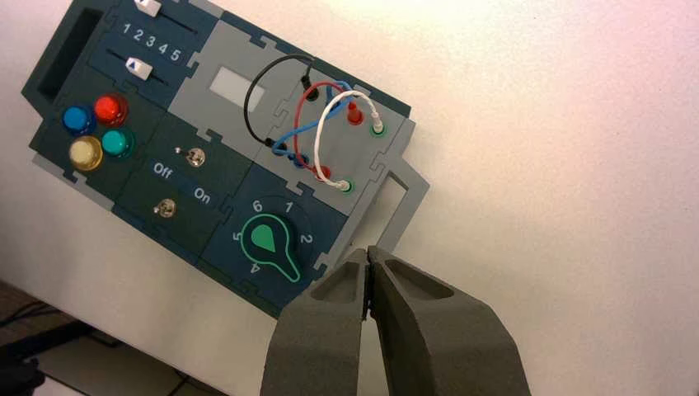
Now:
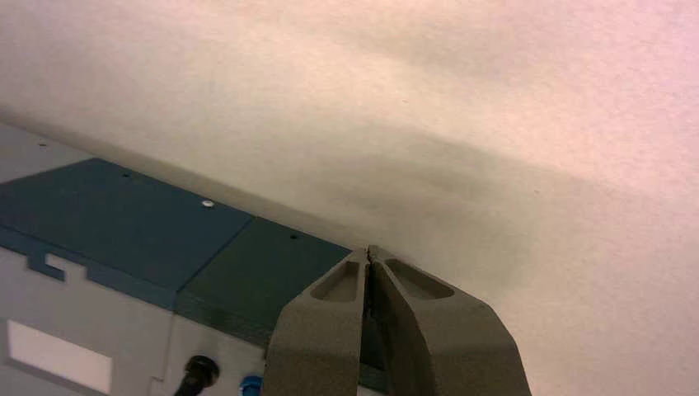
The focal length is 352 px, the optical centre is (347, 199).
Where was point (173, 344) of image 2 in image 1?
[256, 149]
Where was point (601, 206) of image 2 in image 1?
[453, 146]
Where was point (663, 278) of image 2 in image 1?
[488, 184]
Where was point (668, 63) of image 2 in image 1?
[469, 86]
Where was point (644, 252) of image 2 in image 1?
[476, 170]
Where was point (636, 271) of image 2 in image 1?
[475, 181]
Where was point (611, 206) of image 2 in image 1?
[457, 146]
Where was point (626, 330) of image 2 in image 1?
[475, 216]
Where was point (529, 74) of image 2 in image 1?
[416, 87]
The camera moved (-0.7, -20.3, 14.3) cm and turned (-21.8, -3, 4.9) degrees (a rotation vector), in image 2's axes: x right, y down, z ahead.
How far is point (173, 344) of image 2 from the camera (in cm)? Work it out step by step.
In image 1: (256, 149)
Lens distortion: small
With the camera's turn undone = (256, 149) rotated by (21.8, 3, -4.9) degrees = (254, 8)
Disparity in y = 8 - 344 = -336 px
Pixels from centre = 8 - 199 = -191 px
Depth = (focal length * move down - pixels from centre * move ahead) / disparity = (352 * (-20.3) - (-191) * 14.3) / (-336) = (-7145.6 - (-2731.3)) / (-336) = -4414.3 / (-336) = 13.1 cm
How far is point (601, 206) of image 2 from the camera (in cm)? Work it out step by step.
In image 1: (453, 146)
Lens distortion: small
With the camera's turn undone = (453, 146) rotated by (21.8, 3, -4.9) degrees = (480, -22)
Disparity in y = -22 - 206 = -228 px
Pixels from centre = -22 - 199 = -221 px
Depth = (focal length * move down - pixels from centre * move ahead) / disparity = (352 * (-20.3) - (-221) * 14.3) / (-228) = (-7145.6 - (-3160.3)) / (-228) = -3985.3 / (-228) = 17.5 cm
